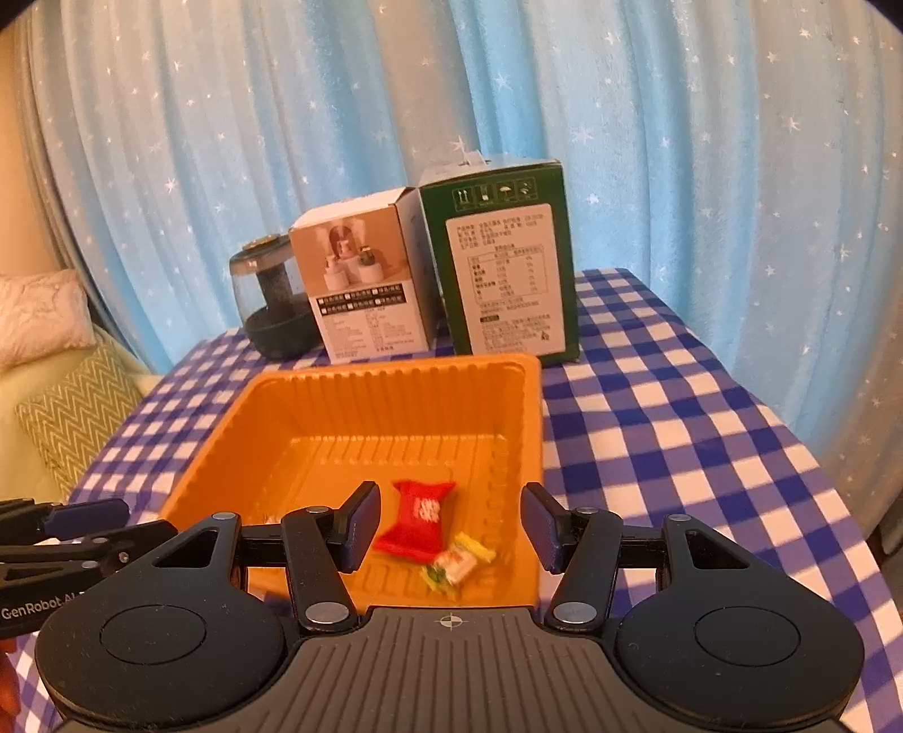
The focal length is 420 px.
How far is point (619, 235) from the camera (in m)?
0.603
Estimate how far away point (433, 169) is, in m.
0.479
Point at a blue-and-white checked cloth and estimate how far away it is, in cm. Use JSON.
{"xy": [650, 431], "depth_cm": 32.2}
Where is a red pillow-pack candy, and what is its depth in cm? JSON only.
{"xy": [415, 535], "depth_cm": 27.2}
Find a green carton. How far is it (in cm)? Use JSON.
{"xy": [496, 217], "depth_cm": 34.2}
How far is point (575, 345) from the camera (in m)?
0.415
